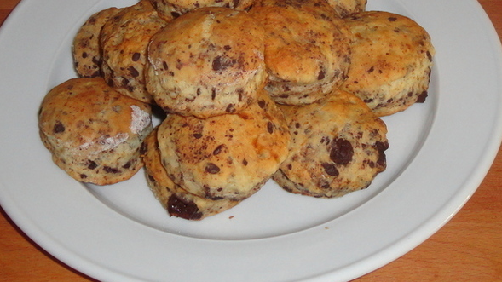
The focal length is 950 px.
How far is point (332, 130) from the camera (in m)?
0.472
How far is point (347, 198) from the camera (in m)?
0.487
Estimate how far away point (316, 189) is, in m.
0.476
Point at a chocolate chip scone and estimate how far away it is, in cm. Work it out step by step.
Location: (225, 150)
Endpoints: (162, 162), (288, 138)
Apparent size = sqrt((288 - 162)**2 + (162 - 138)**2) = 128 px
Physical size ~ 6.1 cm
Distance from the camera = focal length * physical size / apparent size = 950 * 6.1 / 128 = 45.3 cm
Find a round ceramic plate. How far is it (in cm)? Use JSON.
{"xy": [270, 216], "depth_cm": 48.5}
